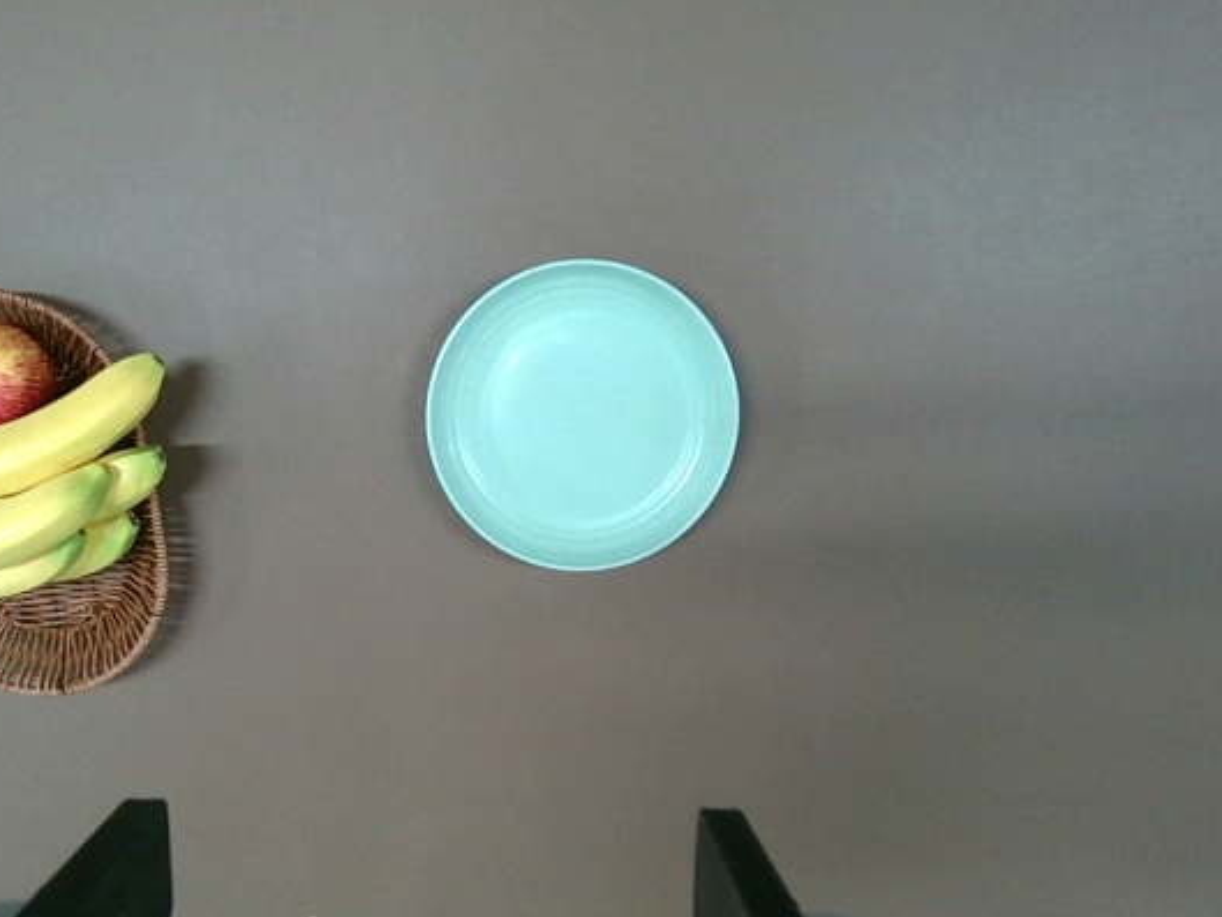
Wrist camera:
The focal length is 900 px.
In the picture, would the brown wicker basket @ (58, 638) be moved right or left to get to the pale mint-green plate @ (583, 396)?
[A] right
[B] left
[A] right

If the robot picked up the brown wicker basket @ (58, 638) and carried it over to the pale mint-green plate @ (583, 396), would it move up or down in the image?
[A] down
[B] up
[B] up

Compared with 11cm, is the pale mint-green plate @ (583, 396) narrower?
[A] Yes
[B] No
[B] No

